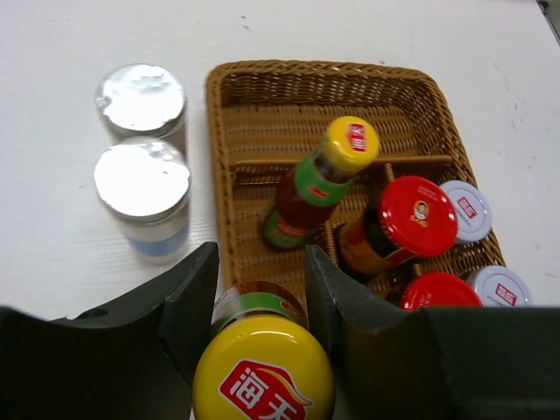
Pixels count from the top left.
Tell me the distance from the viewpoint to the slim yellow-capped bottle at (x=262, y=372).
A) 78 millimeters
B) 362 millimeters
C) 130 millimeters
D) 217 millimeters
A
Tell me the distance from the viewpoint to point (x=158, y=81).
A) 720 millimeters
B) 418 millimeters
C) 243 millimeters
C
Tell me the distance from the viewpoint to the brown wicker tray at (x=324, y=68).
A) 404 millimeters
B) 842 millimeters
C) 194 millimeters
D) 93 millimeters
A
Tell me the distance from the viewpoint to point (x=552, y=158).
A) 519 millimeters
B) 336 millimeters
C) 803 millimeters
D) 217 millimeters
A
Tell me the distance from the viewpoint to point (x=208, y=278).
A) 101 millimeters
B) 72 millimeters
A
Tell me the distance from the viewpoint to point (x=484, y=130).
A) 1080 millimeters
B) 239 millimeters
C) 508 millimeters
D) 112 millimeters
C
